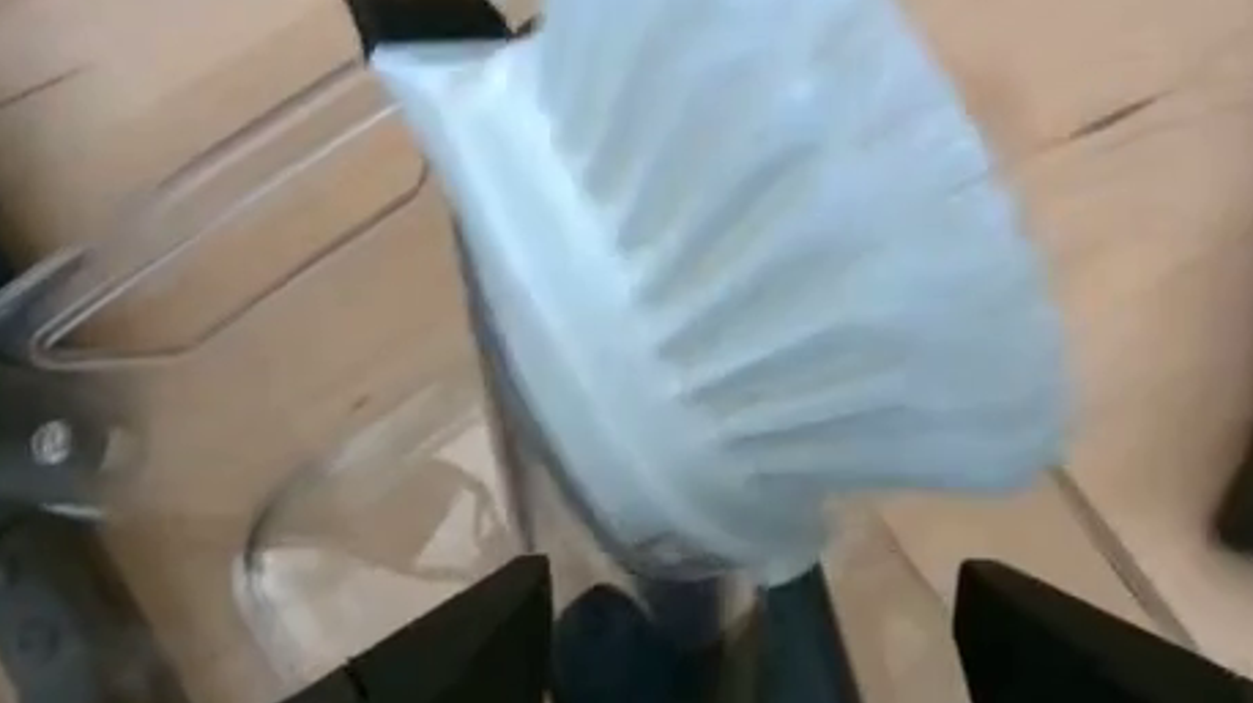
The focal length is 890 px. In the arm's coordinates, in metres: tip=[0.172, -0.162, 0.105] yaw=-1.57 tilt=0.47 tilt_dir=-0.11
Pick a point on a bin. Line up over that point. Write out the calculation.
Bin: at (61, 433)
Spot straight below the gripper: (727, 597)
Error right in the picture: about -0.156 m
Error up in the picture: about 0.036 m
Picture right, in the arm's axes = (cos(yaw), sin(yaw)) = (cos(-1.57), sin(-1.57)) = (0.001, -1.000)
Picture up, in the arm's axes = (-sin(yaw), cos(yaw)) = (1.000, 0.001)
Move = error right * picture right + error up * picture up = -0.156 * (0.001, -1.000) + 0.036 * (1.000, 0.001) = (0.036, 0.156) m
Goal = tip + move = (0.172, -0.162) + (0.036, 0.156) = (0.208, -0.006) m
Distance to move = sqrt(0.036^2 + 0.156^2) = 0.160 m
Lined up before moving (within 0.02 m)? 0.160 >= 0.02, so no
